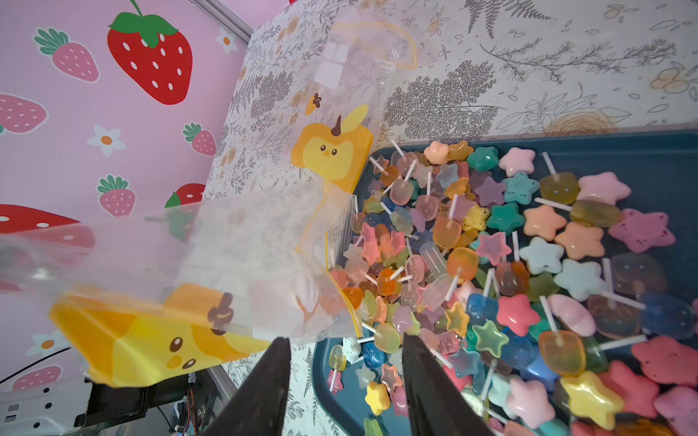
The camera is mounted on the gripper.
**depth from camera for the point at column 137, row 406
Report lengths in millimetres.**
360 millimetres

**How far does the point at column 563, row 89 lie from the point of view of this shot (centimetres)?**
19.4 centimetres

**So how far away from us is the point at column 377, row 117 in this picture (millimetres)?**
315 millimetres

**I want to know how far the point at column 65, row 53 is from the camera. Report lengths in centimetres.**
50.0 centimetres

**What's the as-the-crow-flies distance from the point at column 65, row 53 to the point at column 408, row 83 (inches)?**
27.5 inches

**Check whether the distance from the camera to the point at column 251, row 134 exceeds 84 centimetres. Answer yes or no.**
No

